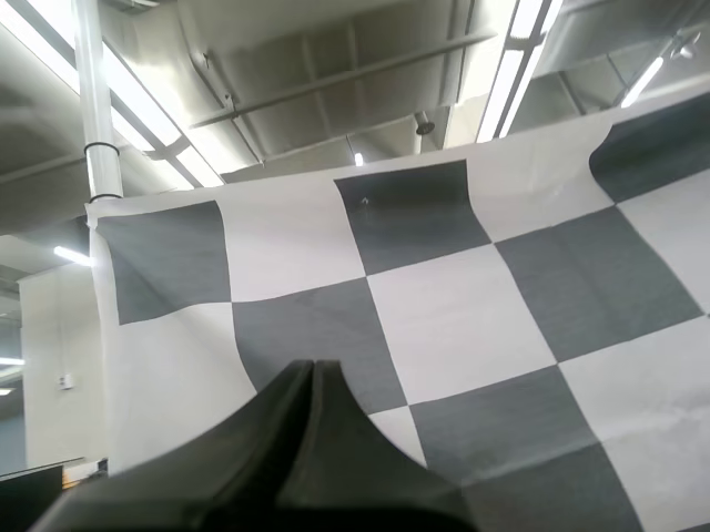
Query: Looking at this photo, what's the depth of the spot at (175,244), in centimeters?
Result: That's 53.5 cm.
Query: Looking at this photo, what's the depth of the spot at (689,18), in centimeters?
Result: That's 336.6 cm.
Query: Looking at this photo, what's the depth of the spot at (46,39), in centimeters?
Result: That's 151.1 cm.
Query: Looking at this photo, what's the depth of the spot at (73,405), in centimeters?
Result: That's 391.4 cm.
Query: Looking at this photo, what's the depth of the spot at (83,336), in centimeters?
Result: That's 411.6 cm.
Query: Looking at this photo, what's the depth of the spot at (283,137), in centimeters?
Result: That's 301.7 cm.
